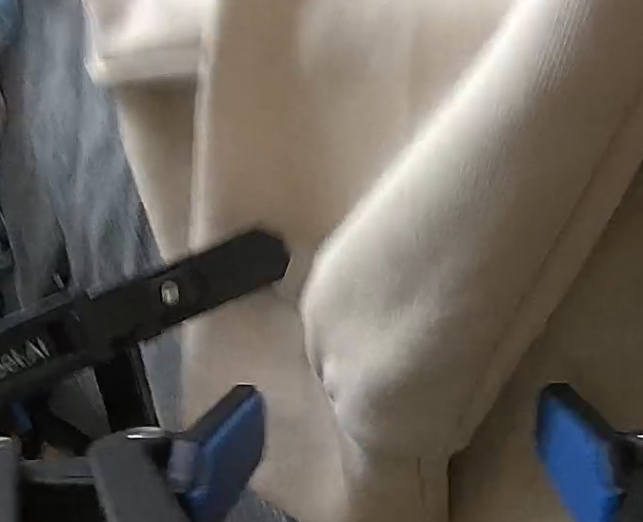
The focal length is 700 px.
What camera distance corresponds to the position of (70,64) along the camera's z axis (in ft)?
1.54

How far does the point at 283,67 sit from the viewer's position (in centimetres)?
21.0

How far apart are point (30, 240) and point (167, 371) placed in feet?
0.96

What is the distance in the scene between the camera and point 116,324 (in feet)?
0.61

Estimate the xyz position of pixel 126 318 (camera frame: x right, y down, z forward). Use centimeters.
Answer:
(-5.2, 1.5, 18.6)

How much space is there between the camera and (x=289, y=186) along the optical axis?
0.22m

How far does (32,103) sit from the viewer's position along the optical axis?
1.823ft

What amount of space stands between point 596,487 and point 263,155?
15.7cm

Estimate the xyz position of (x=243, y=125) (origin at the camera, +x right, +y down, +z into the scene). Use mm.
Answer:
(-25, -42, 222)

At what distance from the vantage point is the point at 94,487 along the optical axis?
3.35 inches

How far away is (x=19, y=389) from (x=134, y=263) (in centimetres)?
28.1

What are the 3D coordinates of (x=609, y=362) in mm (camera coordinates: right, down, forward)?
(74, 27, 174)

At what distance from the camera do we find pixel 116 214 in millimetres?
447

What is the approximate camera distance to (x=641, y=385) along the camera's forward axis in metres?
0.17

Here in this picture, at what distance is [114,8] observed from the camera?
1.058ft
